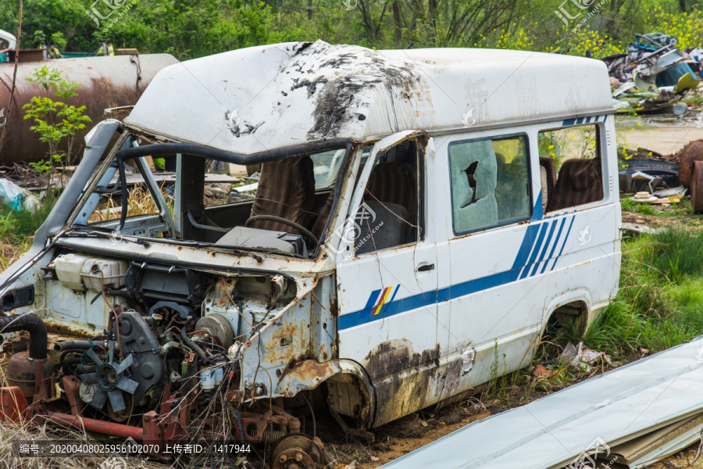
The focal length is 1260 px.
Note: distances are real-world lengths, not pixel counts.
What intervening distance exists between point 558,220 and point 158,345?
3.79m

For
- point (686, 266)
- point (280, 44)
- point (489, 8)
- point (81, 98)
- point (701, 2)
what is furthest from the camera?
point (701, 2)

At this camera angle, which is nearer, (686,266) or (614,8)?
(686,266)

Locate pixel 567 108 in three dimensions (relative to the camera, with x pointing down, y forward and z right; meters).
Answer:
(-0.95, 9.47, 1.62)

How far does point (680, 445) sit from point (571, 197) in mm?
3118

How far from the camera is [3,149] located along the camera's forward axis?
725 inches

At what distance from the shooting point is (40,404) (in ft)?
23.0

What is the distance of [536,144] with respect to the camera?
29.7ft

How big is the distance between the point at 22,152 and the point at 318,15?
17.8 meters

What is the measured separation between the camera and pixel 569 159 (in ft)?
35.6

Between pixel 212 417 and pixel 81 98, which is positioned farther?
pixel 81 98

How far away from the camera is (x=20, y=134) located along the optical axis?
18.7 meters

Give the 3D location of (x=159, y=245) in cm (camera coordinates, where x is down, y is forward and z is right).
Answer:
(6, 736, -112)

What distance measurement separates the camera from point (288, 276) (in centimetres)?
648

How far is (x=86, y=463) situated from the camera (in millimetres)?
6398

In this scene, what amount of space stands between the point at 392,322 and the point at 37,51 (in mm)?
14041

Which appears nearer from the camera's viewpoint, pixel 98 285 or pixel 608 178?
pixel 98 285

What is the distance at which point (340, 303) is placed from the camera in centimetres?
676

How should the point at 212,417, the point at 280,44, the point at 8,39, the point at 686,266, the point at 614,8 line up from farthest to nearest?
the point at 614,8 → the point at 8,39 → the point at 686,266 → the point at 280,44 → the point at 212,417

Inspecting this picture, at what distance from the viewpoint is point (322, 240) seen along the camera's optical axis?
6.68m

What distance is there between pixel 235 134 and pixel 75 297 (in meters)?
1.45

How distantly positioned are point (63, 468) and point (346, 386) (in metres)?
1.93

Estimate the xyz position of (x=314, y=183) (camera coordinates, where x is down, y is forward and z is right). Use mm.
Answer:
(-357, 8797, -259)
